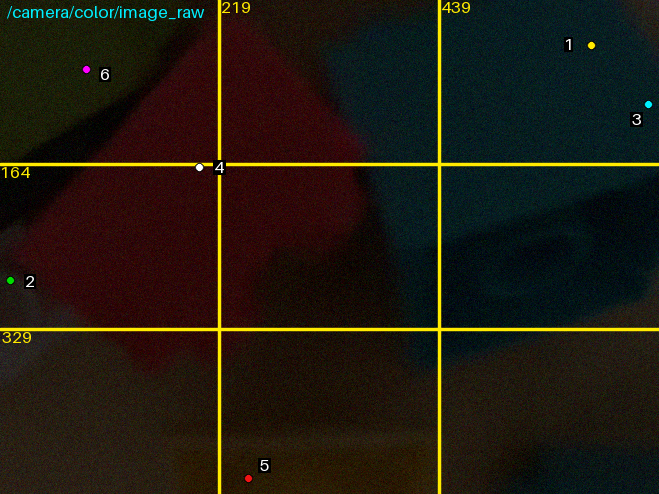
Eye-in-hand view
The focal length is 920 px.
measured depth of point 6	8.6 centimeters
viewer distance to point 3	10.0 centimeters
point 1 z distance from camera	10.5 centimeters
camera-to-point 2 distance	10.8 centimeters
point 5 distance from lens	10.9 centimeters
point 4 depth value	9.0 centimeters
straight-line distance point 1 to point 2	7.1 centimeters
